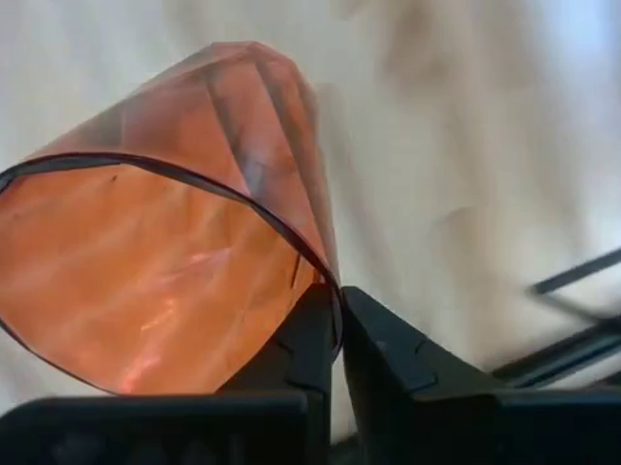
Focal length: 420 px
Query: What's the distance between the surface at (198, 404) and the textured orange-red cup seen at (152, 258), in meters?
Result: 0.125 m
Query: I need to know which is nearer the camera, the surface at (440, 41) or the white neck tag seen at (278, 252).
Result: The camera can't see the white neck tag from here.
